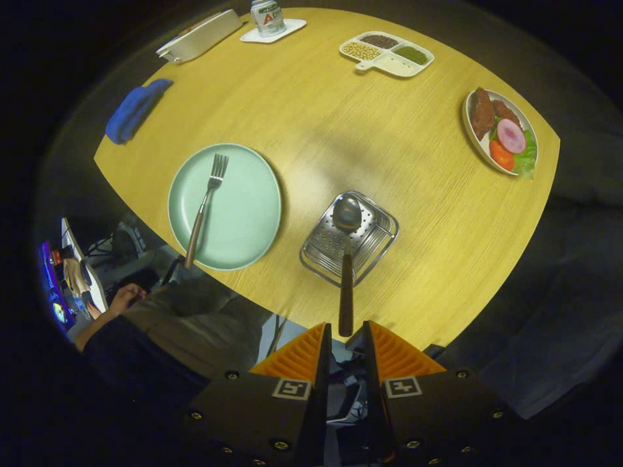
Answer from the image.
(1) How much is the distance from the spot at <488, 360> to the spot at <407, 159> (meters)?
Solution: About 0.609 meters
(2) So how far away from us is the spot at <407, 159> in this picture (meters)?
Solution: About 0.271 meters
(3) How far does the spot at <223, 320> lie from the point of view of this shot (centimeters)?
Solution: About 46.3 centimeters
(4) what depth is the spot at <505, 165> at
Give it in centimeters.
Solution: About 22.7 centimeters
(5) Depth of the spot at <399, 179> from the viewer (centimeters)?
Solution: About 27.9 centimeters
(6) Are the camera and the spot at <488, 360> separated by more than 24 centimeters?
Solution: Yes
